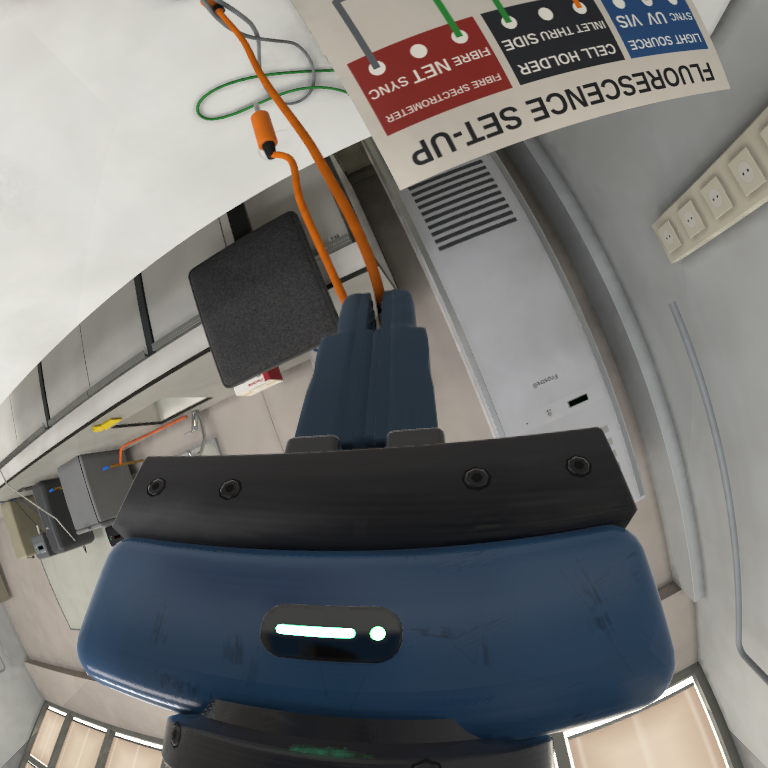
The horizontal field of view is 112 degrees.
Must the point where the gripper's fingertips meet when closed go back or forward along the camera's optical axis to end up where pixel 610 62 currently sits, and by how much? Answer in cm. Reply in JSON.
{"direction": "forward", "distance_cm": 9.1}

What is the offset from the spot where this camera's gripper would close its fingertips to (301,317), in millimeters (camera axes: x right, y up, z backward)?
(-236, 167, -948)

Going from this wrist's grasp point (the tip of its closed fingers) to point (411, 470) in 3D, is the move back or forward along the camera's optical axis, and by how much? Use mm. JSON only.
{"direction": "back", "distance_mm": 87}

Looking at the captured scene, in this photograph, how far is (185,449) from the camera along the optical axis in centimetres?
215.3

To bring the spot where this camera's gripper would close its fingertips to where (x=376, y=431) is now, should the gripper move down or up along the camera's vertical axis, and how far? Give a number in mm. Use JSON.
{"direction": "down", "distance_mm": 34}

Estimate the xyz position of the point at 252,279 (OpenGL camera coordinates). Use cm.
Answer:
(-39.9, 31.7, -111.7)

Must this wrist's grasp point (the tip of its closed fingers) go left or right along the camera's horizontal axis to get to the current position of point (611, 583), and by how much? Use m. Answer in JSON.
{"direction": "right", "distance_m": 0.032}

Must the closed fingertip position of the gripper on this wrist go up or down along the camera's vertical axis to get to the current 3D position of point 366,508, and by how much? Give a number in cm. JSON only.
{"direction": "down", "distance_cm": 4.3}

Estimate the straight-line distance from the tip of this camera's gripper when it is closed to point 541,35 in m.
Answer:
0.343

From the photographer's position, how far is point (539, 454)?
0.206 ft

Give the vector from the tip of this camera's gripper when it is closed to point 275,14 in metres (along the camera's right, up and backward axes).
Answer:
(-0.120, 0.387, -0.135)

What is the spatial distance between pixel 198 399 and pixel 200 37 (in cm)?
192.7

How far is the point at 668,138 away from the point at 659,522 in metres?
1.776

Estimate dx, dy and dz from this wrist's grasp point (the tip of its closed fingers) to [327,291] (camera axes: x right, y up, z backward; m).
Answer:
(-0.161, 0.241, -0.942)

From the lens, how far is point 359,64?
0.267m

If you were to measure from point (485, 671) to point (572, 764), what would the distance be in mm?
2719

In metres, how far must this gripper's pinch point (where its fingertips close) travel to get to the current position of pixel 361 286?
1.168

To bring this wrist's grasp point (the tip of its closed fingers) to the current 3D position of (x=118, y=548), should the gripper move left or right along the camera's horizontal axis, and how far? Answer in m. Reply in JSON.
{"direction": "left", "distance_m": 0.048}

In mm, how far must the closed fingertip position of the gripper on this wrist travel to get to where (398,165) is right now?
234

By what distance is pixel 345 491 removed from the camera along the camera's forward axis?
63 millimetres
